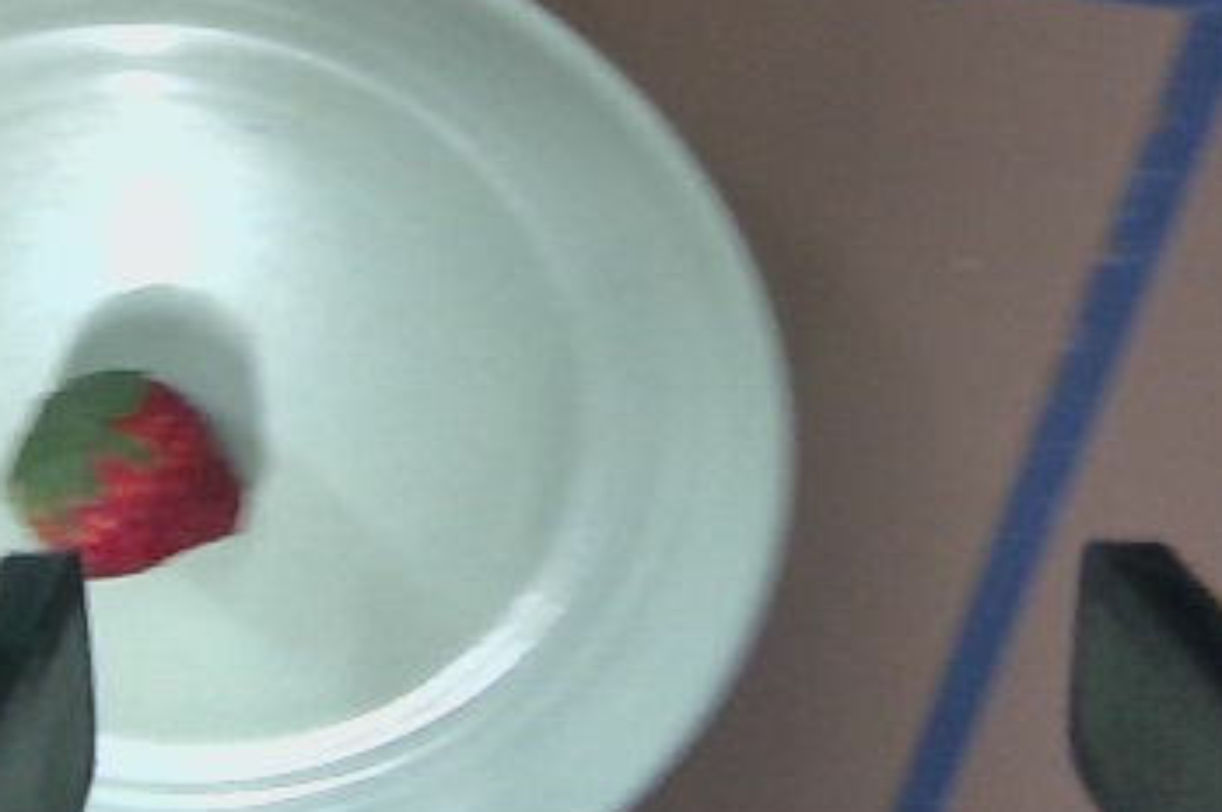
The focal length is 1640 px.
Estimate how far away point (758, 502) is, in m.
0.249
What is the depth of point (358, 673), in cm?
28.4
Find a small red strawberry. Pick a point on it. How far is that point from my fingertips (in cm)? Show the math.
Where the fingertips would meet: at (577, 580), depth ≈ 15.9 cm
Small red strawberry: at (124, 477), depth ≈ 24.2 cm
Forward = object depth − fingertip depth = 24.2 − 15.9 = 8.3 cm
Right of the fingertips ≈ -6.1 cm
Down from the fingertips ≈ 0.5 cm
Distance = √(forward² + right² + down²) = √(8.3² + (-6.1)² + 0.5²) = 10.3 cm
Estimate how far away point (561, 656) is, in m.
0.274
